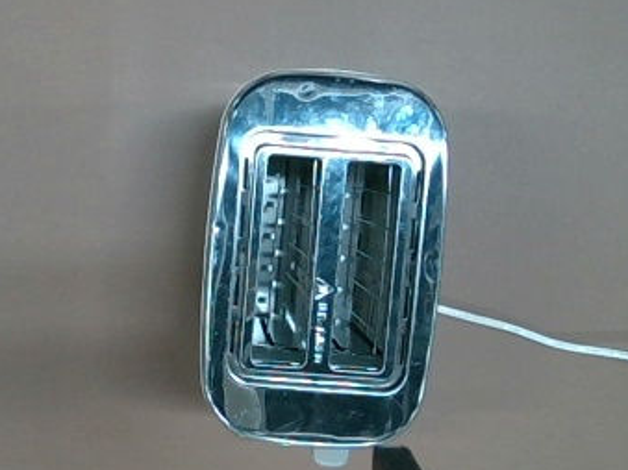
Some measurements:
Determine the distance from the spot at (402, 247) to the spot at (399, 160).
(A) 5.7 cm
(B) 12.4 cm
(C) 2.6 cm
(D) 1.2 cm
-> A
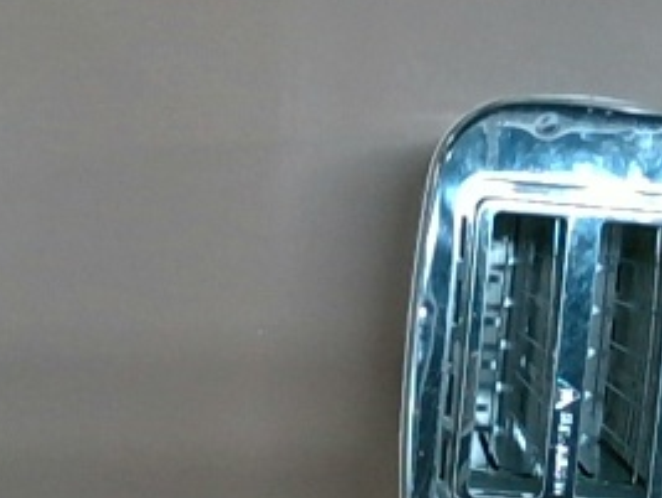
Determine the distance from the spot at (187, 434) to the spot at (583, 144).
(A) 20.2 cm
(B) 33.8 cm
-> B
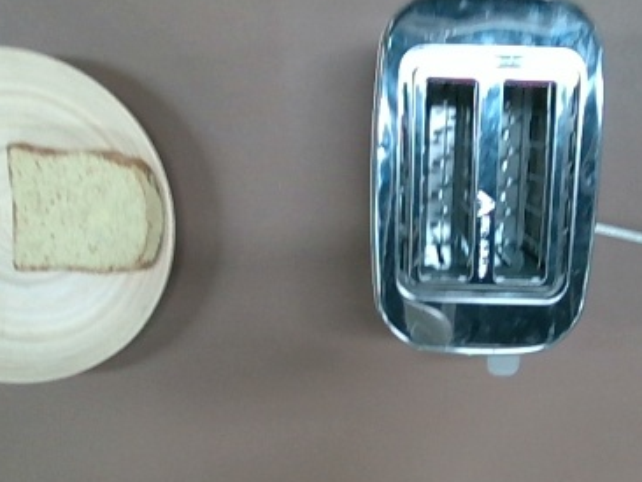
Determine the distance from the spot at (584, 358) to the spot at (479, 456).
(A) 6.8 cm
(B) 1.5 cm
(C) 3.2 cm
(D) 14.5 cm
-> D
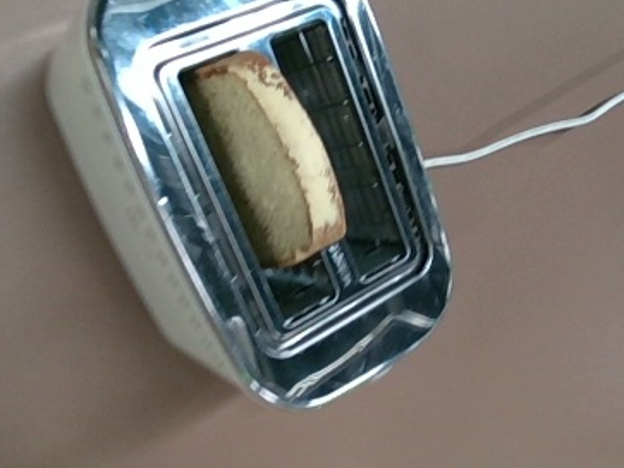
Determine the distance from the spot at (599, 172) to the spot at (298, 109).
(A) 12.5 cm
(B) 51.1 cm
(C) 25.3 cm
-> B
